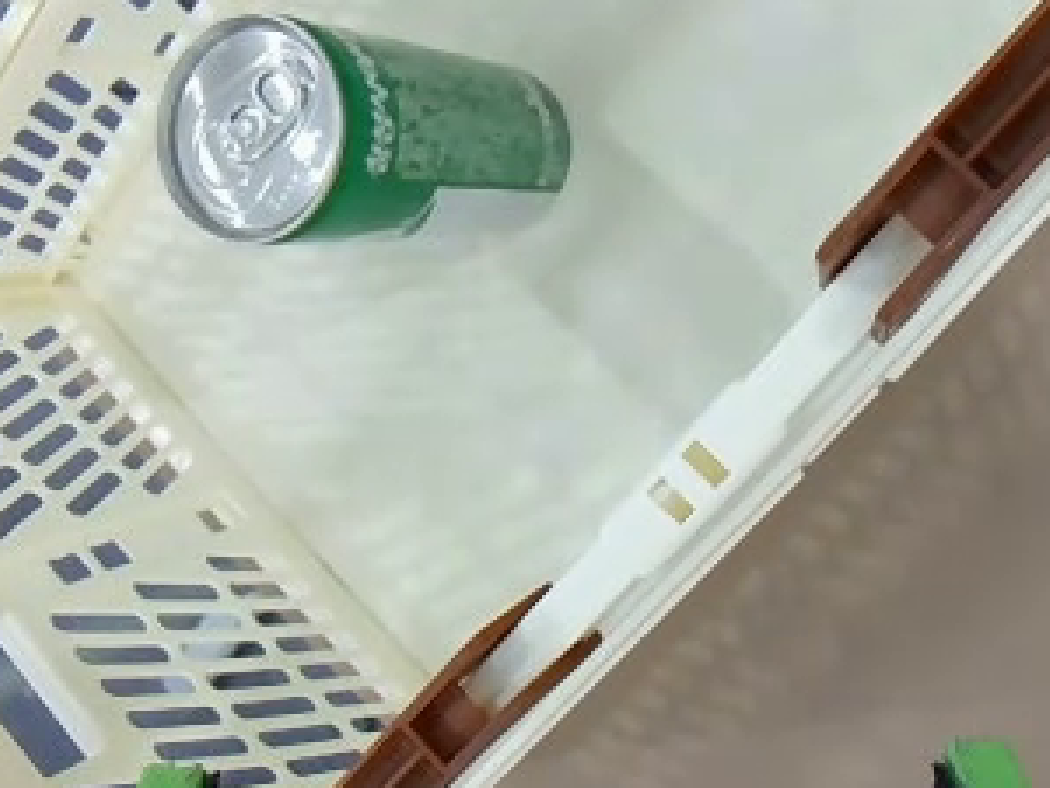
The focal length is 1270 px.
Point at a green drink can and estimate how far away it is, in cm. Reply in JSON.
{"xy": [299, 131], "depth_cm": 26.5}
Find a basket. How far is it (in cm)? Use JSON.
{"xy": [61, 492], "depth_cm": 36.9}
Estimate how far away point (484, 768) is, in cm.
20.6
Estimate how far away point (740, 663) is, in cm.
38.6
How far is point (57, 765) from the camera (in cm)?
31.0
